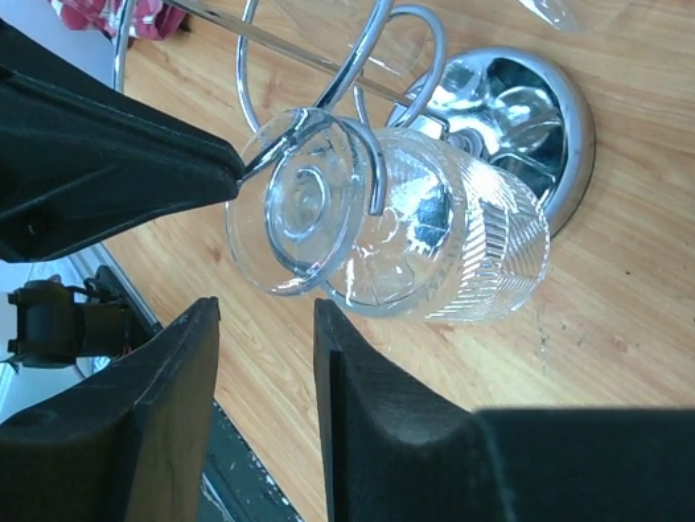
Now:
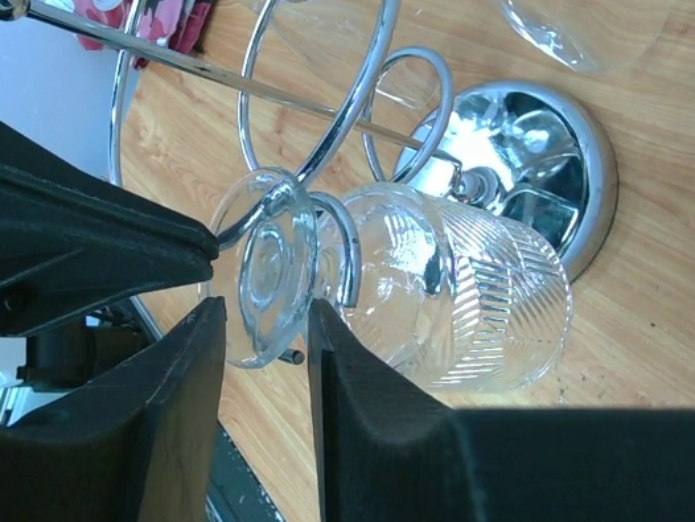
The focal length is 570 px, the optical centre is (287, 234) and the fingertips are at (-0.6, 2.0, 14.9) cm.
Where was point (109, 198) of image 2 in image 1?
[142, 116]
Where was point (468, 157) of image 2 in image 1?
[453, 121]
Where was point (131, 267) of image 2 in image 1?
[159, 186]
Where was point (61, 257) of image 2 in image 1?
[92, 174]
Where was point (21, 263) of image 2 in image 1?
[51, 183]
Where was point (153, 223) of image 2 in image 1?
[185, 140]
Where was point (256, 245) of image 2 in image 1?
[285, 177]
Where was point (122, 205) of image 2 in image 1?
[155, 123]
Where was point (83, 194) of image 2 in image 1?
[119, 111]
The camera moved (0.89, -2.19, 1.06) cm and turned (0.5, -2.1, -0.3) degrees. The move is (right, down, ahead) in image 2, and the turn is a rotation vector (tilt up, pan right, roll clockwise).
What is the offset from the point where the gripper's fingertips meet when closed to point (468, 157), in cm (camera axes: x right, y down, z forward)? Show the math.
In image 1: (453, 121)
Lens distortion: small
Without the rotation = (453, 121) rotated by (-0.5, 2.1, 0.3) degrees = (476, 126)
Disparity in y = 126 - 157 = -31 px
Pixels from centre = 126 - 234 = -108 px
Depth = (focal length × move down - pixels from centre × move ahead) / disparity = (570 × (-2.19) - (-108) × 1.06) / (-31) = (-1248.3 - (-114.48)) / (-31) = -1133.82 / (-31) = 36.6 cm
Right of the camera = (x - centre x) × depth / focal length = (468 - 287) × 36.6 / 570 = 11.6 cm
Down from the camera = (y - centre y) × depth / focal length = (157 - 234) × 36.6 / 570 = -4.9 cm
From the fingertips = (right, down, depth) - fingertips = (11.6, -4.9, 36.6) - (-0.6, 2.0, 14.9) = (12.2, -6.9, 21.7) cm
Is that point where the fingertips would close? no
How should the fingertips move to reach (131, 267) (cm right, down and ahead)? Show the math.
In image 1: (159, 186)
Lens distortion: small
Without the rotation = (159, 186) rotated by (-0.5, 2.1, 0.3) degrees = (181, 191)
Disparity in y = 191 - 267 = -76 px
Pixels from centre = 191 - 234 = -43 px
Depth = (focal length × move down - pixels from centre × move ahead) / disparity = (570 × (-2.19) - (-43) × 1.06) / (-76) = (-1248.3 - (-45.58)) / (-76) = -1202.72 / (-76) = 15.8 cm
Right of the camera = (x - centre x) × depth / focal length = (131 - 287) × 15.8 / 570 = -4.3 cm
Down from the camera = (y - centre y) × depth / focal length = (267 - 234) × 15.8 / 570 = 0.9 cm
From the fingertips = (right, down, depth) - fingertips = (-4.3, 0.9, 15.8) - (-0.6, 2.0, 14.9) = (-3.7, -1.1, 0.9) cm
Is that point where the fingertips would close? maybe
